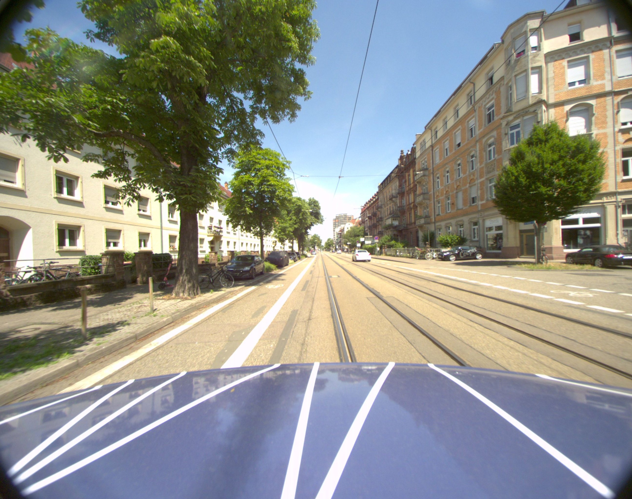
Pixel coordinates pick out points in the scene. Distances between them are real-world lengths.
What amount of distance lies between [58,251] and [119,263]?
21.8ft

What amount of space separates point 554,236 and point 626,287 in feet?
44.2

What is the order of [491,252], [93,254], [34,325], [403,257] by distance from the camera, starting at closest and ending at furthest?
[34,325], [93,254], [491,252], [403,257]

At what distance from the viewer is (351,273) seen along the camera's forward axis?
14331 millimetres

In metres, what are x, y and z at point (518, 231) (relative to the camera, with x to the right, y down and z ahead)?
(18.07, -1.79, 19.87)

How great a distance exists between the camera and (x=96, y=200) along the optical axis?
1461 cm

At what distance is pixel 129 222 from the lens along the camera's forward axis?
1703 centimetres

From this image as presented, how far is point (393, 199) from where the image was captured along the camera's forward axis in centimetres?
4864

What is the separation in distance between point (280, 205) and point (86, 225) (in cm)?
1240

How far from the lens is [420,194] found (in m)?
35.4

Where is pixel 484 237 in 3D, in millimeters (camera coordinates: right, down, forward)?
(17669, -1488, 23438)

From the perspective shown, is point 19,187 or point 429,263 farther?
point 429,263

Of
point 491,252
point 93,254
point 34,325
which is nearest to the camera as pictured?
point 34,325

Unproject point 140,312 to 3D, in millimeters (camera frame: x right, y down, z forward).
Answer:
(-4979, 1693, 6251)

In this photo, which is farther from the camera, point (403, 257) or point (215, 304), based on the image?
point (403, 257)

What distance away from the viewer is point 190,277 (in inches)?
279

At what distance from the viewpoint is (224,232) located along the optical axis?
111 ft

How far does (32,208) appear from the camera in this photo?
11.3 m

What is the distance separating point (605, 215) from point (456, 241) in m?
9.93

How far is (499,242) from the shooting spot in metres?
22.1

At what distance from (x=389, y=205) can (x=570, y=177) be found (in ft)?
141

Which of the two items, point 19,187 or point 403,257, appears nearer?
point 19,187

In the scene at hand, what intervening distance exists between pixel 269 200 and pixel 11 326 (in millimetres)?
15548
